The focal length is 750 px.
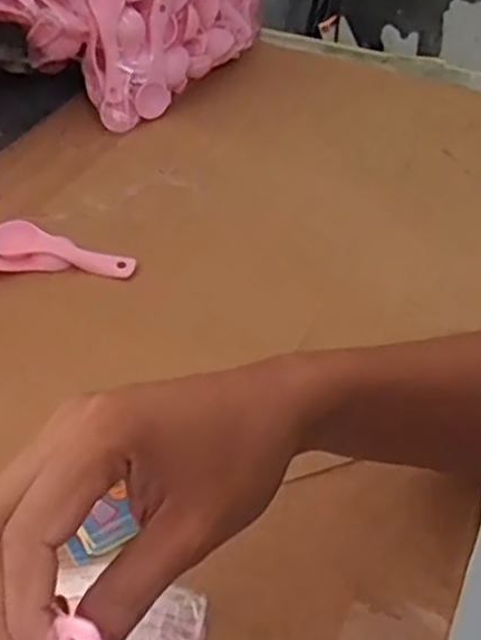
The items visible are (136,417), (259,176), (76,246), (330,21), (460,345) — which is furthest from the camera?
(330,21)

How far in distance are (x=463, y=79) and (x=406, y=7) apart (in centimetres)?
45.0

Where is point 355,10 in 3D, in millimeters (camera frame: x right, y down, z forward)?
(195, -526, 1246)

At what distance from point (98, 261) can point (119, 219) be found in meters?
0.059

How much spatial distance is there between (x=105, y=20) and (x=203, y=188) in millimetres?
198

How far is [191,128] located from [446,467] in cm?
46.1

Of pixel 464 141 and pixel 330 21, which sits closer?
pixel 464 141

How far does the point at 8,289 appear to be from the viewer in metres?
0.557

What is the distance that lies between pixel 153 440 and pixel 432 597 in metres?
0.207

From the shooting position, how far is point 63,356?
0.527 metres

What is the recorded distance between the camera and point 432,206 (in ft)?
2.197

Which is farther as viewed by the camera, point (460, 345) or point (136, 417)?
point (460, 345)

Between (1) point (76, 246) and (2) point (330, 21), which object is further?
(2) point (330, 21)

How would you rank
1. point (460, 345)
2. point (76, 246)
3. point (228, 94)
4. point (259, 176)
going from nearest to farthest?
point (460, 345), point (76, 246), point (259, 176), point (228, 94)

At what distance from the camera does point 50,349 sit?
0.527 meters

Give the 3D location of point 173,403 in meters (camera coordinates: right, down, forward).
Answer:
(-0.025, 0.030, 0.282)

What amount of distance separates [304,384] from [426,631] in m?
0.160

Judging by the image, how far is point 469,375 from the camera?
377 mm

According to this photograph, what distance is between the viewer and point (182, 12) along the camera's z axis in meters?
0.724

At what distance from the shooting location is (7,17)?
0.706 m

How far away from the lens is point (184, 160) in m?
0.696

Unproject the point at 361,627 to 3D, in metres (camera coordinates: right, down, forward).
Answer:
(0.061, 0.155, 0.391)

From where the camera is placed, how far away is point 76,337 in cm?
53.9
